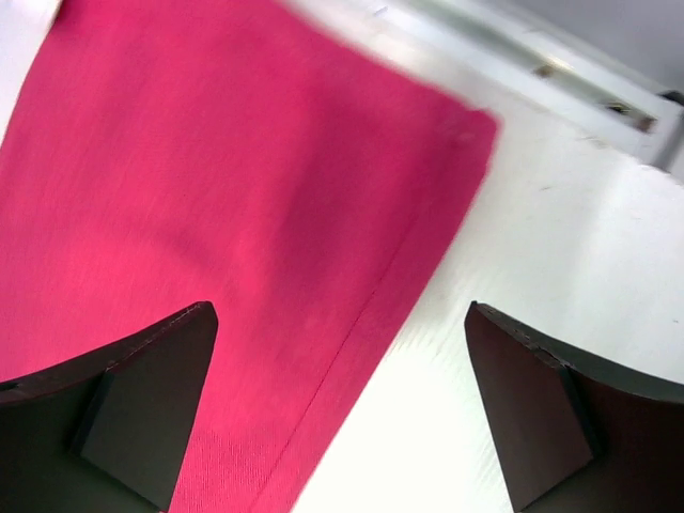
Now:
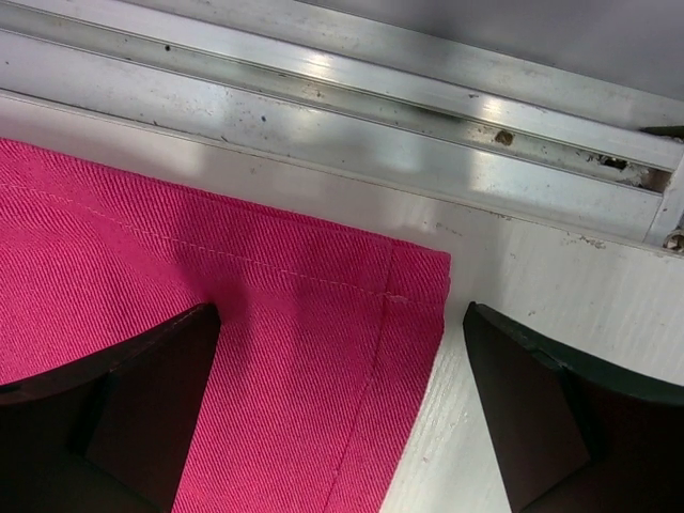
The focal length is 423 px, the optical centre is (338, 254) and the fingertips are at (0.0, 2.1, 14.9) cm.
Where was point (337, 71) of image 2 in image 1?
out of view
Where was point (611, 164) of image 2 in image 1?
[616, 109]
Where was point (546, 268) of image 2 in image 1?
[563, 155]
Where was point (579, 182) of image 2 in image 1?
[592, 110]
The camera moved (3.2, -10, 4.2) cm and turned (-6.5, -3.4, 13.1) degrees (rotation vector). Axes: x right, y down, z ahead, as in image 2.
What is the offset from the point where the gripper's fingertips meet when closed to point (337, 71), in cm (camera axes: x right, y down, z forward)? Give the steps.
In image 1: out of view, so can't triangulate
Estimated depth ≈ 14.5 cm
Right of the camera = (x - centre x) * depth / focal length = (337 - 338) * 14.5 / 423 = 0.0 cm
Down from the camera = (y - centre y) * depth / focal length = (71 - 254) * 14.5 / 423 = -6.3 cm
Offset = (right, down, depth) - fingertips = (0.0, -6.3, 14.5) - (0.0, 2.1, 14.9) = (0.0, -8.4, -0.4) cm
Is that point where the fingertips would close? no
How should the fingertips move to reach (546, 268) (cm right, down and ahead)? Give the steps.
In image 1: (563, 155)
Lens distortion: small
Corrected for the turn = (563, 155) rotated by (6.5, 3.4, -13.1) degrees = (570, 43)
Parallax in y = 43 - 268 = -225 px
Pixels from centre = 43 - 254 = -211 px
Depth = (focal length * move down - pixels from centre * move ahead) / parallax = (423 * (-10) - (-211) * 4.2) / (-225) = (-4230 - (-886.2)) / (-225) = -3343.8 / (-225) = 14.9 cm
Right of the camera = (x - centre x) * depth / focal length = (546 - 338) * 14.9 / 423 = 7.3 cm
Down from the camera = (y - centre y) * depth / focal length = (268 - 254) * 14.9 / 423 = 0.5 cm
Offset = (right, down, depth) - fingertips = (7.3, 0.5, 14.9) - (0.0, 2.1, 14.9) = (7.3, -1.6, 0.0) cm
Is that point where the fingertips would close? no
